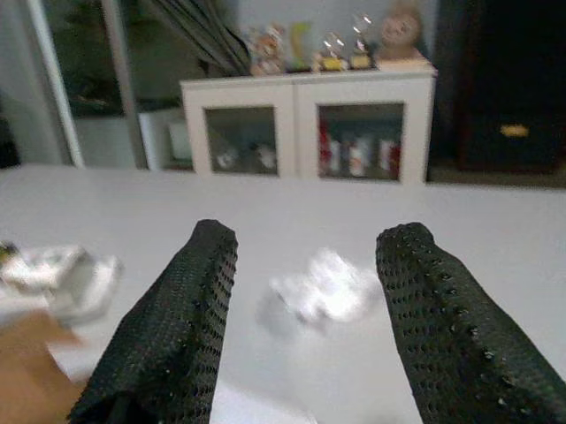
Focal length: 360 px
1. Compute the depth of the point at (297, 104) in camera coordinates.
Options: 101.8 cm | 199.9 cm
101.8 cm
2. How much distance lies between the point at (332, 294) and the tissue located at (322, 293), point to point?
1.0 cm.
3. So how far away from us is the tissue located at (322, 293) in this picture?
Options: 32.9 cm | 22.4 cm | 15.3 cm | 48.3 cm
32.9 cm
4. How far is the point at (390, 49) from me, looking through this camera?
Options: 176.0 cm | 114.2 cm
114.2 cm
